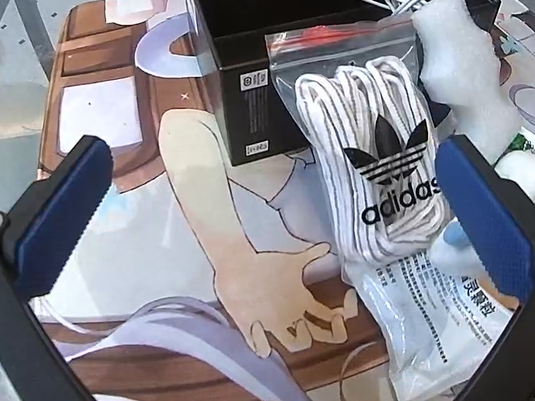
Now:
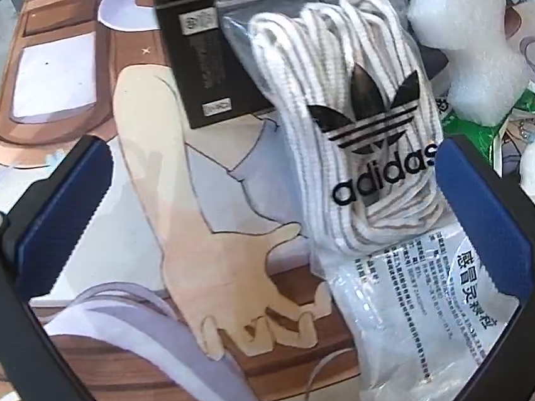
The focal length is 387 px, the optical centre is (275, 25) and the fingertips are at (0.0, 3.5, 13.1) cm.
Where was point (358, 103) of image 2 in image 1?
[380, 145]
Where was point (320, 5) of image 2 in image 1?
[351, 68]
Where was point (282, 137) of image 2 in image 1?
[316, 173]
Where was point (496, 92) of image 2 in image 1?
[493, 137]
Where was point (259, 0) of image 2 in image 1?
[303, 64]
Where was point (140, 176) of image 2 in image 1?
[189, 207]
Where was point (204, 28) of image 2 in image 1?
[257, 85]
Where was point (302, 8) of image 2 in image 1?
[337, 70]
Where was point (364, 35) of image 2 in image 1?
[385, 92]
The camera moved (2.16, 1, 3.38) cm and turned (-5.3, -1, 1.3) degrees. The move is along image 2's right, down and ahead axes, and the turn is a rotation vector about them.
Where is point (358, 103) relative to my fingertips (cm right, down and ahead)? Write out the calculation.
Match in image 1: (380, 145)
Lens distortion: too large to triangulate
Depth ≈ 12.9 cm
Right of the camera ≈ 2.9 cm
Down from the camera ≈ 2.7 cm
Offset = (right, down, depth) - fingertips = (2.9, 2.7, 12.9) - (0.0, 3.5, 13.1) = (2.9, -0.8, -0.2) cm
Between the fingers? maybe
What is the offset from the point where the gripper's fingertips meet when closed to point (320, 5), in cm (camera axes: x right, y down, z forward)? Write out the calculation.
Match in image 1: (351, 68)
Lens distortion: small
With the camera's turn undone = (351, 68) rotated by (5.3, 1, -1.3) degrees = (358, 30)
Disparity in x = 358 - 320 = 38 px
Pixels from centre = 358 - 275 = 83 px
Depth = (focal length × move right - pixels from centre × move ahead) / disparity = (387 × 2.16 - 83 × 3.38) / 38 = (835.92 - 280.54) / 38 = 555.38 / 38 = 14.6 cm
Right of the camera = (x - centre x) × depth / focal length = (320 - 275) × 14.6 / 387 = 1.7 cm
Down from the camera = (y - centre y) × depth / focal length = (5 - 25) × 14.6 / 387 = -0.8 cm
Offset = (right, down, depth) - fingertips = (1.7, -0.8, 14.6) - (0.0, 3.5, 13.1) = (1.7, -4.3, 1.5) cm
Between the fingers? no
